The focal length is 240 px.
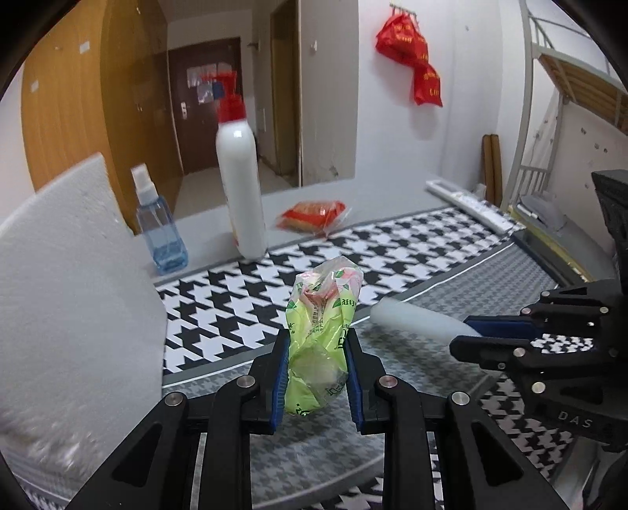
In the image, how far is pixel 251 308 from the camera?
0.210 m

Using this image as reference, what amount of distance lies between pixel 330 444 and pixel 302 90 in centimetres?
205.2

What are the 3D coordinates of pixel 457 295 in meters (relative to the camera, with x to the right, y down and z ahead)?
(0.144, 0.023, 0.215)

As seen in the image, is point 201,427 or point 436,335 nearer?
point 201,427

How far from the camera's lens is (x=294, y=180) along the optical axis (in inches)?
96.82

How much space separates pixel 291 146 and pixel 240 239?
2.601 metres

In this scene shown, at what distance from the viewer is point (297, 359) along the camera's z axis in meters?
0.103

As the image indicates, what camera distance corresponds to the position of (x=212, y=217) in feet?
1.119

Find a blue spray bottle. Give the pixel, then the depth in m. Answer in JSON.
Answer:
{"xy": [159, 232], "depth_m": 0.220}

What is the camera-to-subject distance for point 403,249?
273mm

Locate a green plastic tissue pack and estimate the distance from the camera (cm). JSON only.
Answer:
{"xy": [322, 314], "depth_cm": 11.4}

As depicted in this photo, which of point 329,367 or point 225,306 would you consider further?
point 225,306

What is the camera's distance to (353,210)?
1.136 ft

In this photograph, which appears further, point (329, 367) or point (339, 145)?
point (339, 145)

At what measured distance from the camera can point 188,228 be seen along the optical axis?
321mm

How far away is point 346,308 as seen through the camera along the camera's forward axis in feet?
0.379

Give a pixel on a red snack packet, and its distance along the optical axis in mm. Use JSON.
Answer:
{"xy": [312, 214], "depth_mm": 294}

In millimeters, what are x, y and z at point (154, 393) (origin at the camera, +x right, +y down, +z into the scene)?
(-117, 87, 130)

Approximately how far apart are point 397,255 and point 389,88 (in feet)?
4.164

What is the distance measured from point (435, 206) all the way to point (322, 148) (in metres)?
1.400

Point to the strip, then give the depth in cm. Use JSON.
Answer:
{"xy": [412, 318], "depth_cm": 15.1}

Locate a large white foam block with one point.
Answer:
(71, 294)

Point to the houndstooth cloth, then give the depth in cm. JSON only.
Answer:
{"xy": [236, 298], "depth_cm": 21.9}
